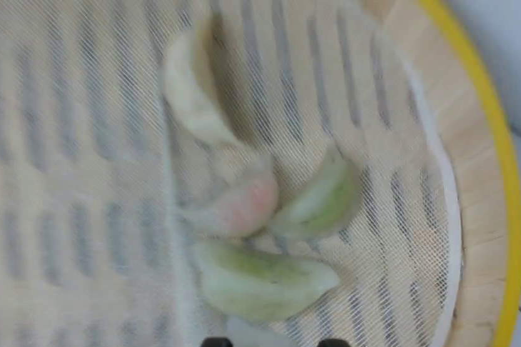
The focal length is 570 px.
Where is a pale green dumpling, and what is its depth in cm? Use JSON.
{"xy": [261, 285], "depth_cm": 23.6}
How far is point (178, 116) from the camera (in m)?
0.241
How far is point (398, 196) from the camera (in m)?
0.254
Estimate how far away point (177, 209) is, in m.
0.241
